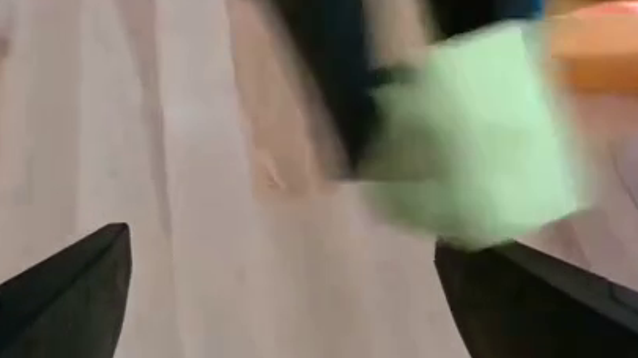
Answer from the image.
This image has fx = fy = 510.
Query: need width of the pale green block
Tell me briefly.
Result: That'd be about 1.1in.
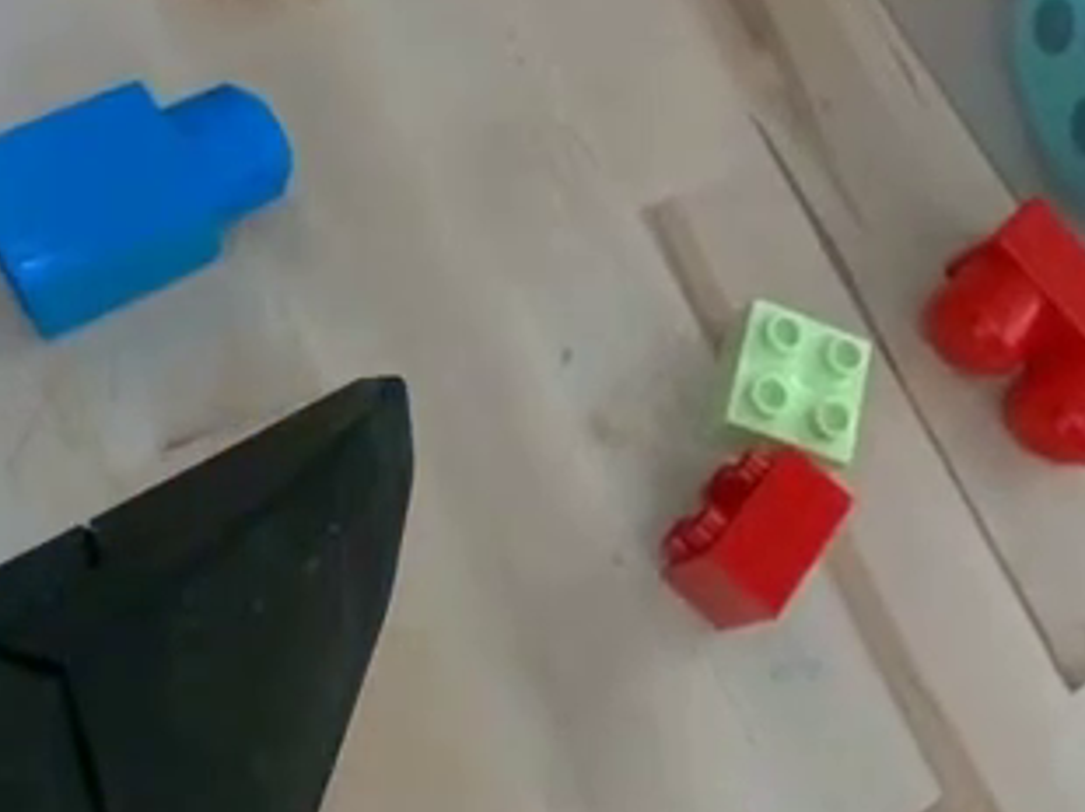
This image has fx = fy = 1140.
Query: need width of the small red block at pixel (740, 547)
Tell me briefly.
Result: That'd be about 1.1in.
